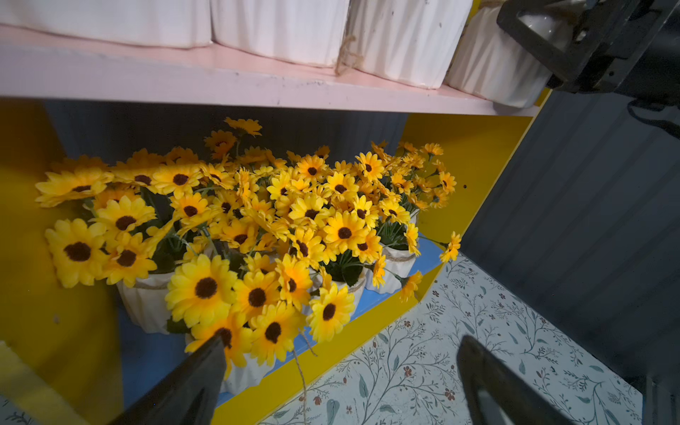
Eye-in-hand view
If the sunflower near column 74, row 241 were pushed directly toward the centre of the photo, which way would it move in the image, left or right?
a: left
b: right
b

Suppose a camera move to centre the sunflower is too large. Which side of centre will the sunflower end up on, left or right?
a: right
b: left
a

